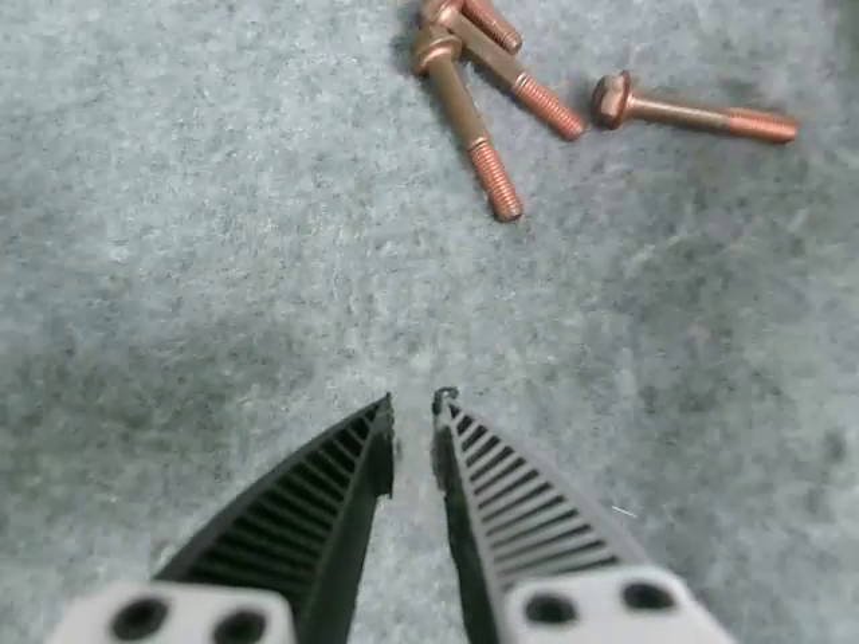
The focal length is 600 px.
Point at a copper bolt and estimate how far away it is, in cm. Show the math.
Pixel: (615, 103)
Edge pixels: (592, 97), (781, 114)
Apparent size = sqrt((781 - 592)**2 + (114 - 97)**2) = 190 px
Actual size ~ 6.9 cm
Distance from the camera = focal length * actual size / apparent size = 600 * 6.9 / 190 = 21.8 cm
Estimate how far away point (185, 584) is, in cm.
7.8
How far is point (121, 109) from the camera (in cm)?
22.1
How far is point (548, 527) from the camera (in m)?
0.089
